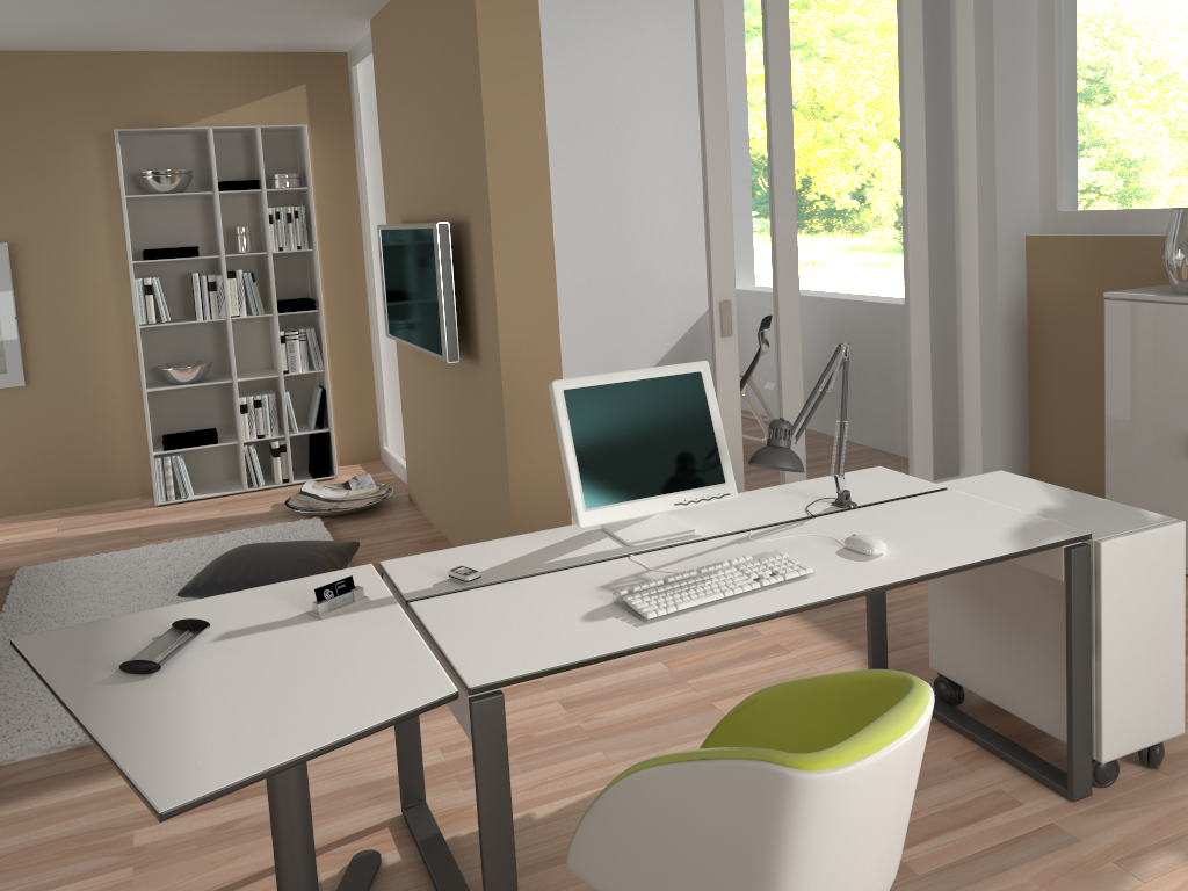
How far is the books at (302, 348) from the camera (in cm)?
625.6
